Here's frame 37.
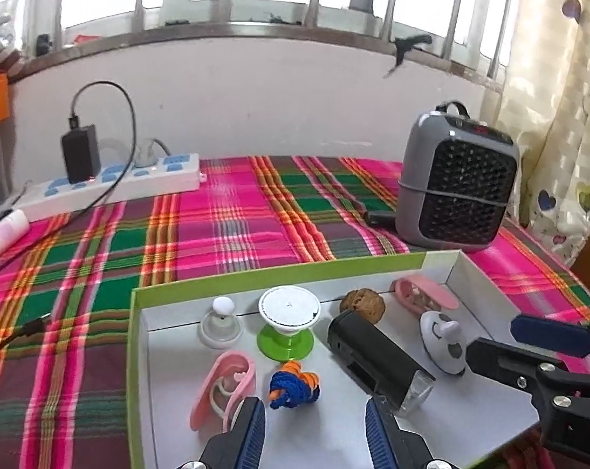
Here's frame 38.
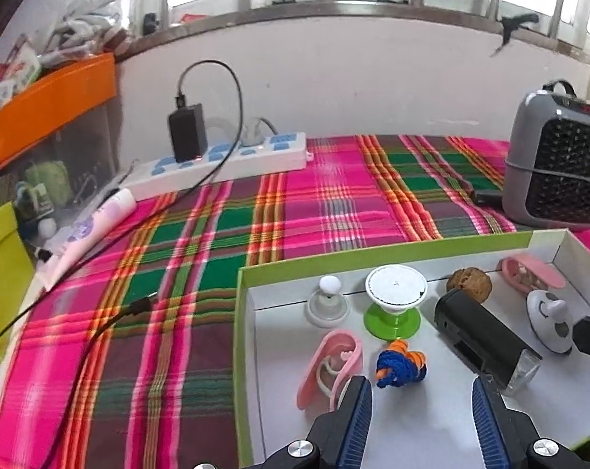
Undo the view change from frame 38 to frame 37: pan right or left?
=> Left
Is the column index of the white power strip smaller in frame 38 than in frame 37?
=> No
